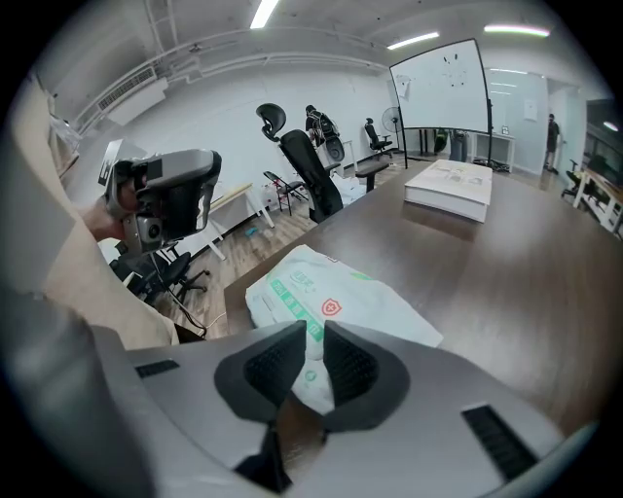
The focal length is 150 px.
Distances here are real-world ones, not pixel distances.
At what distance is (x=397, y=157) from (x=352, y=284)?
15.537ft

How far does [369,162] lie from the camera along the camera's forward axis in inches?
138.54

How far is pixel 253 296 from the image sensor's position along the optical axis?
0.17m

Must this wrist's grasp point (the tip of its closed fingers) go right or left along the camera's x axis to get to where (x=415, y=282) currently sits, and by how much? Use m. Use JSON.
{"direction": "right", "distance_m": 0.128}

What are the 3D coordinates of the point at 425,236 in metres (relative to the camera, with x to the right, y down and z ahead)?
(0.175, -0.021, 0.201)

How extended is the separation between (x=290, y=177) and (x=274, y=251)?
6.425ft

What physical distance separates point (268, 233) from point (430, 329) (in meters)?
2.20

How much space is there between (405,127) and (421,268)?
2404mm

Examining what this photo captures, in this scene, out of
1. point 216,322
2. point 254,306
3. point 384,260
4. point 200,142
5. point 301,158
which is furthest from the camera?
point 200,142

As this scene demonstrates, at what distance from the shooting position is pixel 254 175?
251.3 centimetres

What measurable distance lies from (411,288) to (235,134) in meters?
3.20

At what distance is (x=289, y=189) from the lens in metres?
2.18

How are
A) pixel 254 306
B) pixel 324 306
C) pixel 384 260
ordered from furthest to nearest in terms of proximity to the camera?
pixel 384 260
pixel 254 306
pixel 324 306

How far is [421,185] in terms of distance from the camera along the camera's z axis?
252mm

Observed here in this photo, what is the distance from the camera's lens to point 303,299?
13.0 centimetres

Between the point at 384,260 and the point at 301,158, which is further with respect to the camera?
the point at 301,158

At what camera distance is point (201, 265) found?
7.037 ft

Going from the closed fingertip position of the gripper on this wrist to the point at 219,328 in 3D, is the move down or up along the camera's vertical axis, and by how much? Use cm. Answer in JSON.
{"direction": "down", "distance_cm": 65.9}

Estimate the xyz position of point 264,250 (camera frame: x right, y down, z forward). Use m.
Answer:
(-0.650, 0.007, 1.804)

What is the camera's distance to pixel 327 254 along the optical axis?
24.4 centimetres

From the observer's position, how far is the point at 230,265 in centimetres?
182.2

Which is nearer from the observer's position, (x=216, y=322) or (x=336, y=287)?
(x=336, y=287)

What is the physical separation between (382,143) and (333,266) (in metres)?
4.55

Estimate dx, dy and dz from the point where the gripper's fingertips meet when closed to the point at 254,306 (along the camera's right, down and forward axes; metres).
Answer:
(-0.063, 0.013, 0.049)

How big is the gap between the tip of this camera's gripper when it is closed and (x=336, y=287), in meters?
0.04

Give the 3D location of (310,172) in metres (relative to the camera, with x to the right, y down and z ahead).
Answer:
(-0.035, -0.482, 0.851)
